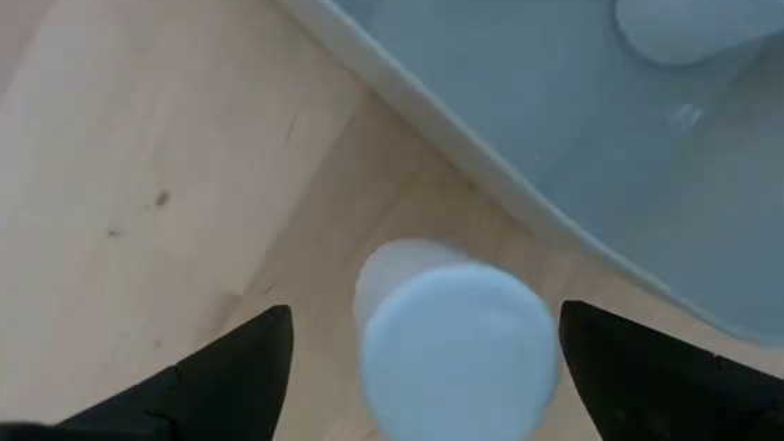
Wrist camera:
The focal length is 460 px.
1. need to line the fingers up with the pale grey-blue translucent basket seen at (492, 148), which way, left or right?
right
2. Which way, up or down in its own camera frame, should the end effector shift to point directly at the pale grey-blue translucent basket?
up
3. Are my finger tips less than 3 inches off from the small white round-capped pill bottle?
yes
4. how far do the fingers have to go forward to get to the pale grey-blue translucent basket
Answer in inches. Leave out the unit.
2.0
